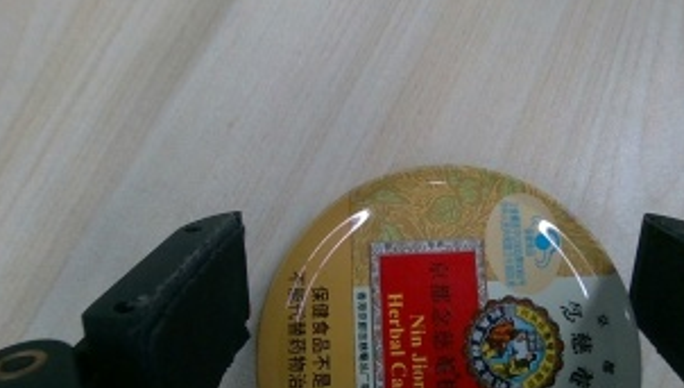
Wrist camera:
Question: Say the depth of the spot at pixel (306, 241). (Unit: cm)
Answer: Maybe 9.3 centimeters.

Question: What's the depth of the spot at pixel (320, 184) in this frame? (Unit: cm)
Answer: The camera is 12.1 centimeters from the spot at pixel (320, 184).

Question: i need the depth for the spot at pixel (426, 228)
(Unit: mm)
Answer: The spot at pixel (426, 228) sits about 92 millimeters away.

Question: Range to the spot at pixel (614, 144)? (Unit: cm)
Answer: About 11.8 centimeters from the camera.

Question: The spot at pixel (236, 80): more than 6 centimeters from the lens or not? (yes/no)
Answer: yes

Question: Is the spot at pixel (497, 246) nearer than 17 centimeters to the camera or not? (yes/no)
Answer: yes

